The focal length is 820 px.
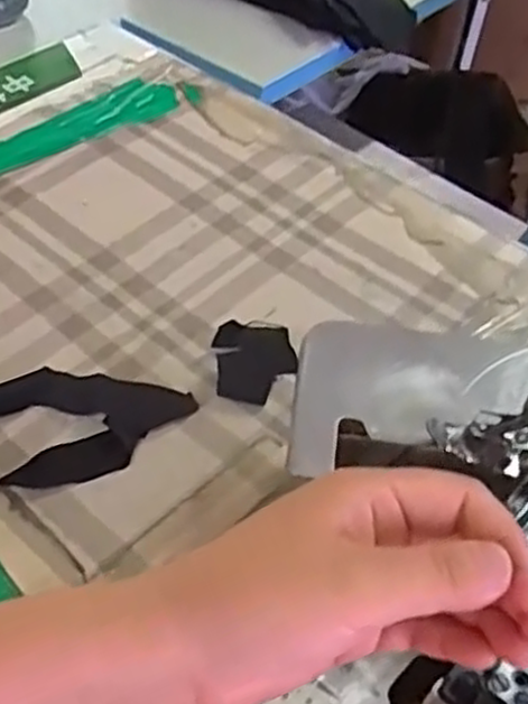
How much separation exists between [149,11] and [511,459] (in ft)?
2.709

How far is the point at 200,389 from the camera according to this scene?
1.806ft

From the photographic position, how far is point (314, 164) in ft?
2.457

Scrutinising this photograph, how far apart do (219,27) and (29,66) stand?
268mm

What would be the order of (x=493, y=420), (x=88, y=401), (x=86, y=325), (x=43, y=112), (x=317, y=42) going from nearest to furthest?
(x=493, y=420)
(x=88, y=401)
(x=86, y=325)
(x=43, y=112)
(x=317, y=42)

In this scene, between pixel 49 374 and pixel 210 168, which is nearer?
pixel 49 374

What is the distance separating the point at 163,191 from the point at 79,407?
24.4cm

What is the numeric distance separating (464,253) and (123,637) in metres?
0.502

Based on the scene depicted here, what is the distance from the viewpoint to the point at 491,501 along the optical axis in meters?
0.271

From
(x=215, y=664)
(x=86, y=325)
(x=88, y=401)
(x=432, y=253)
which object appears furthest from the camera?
(x=432, y=253)

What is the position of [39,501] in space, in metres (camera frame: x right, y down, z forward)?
(-0.135, 0.090, 0.483)

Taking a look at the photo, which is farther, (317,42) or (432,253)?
(317,42)

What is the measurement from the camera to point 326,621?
0.802ft

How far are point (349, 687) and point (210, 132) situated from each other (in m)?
0.533

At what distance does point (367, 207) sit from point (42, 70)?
367mm

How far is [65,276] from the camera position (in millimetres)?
622

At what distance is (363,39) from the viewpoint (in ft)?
3.062

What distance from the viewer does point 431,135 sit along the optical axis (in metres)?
1.504

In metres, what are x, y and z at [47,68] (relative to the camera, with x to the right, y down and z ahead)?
(-0.217, -0.281, 0.833)

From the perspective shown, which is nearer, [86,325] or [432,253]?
[86,325]

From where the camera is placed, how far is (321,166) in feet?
2.450

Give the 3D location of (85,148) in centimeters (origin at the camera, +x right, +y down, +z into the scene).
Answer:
(-16.0, -18.0, 74.1)

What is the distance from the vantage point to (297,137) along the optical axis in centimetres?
78.6
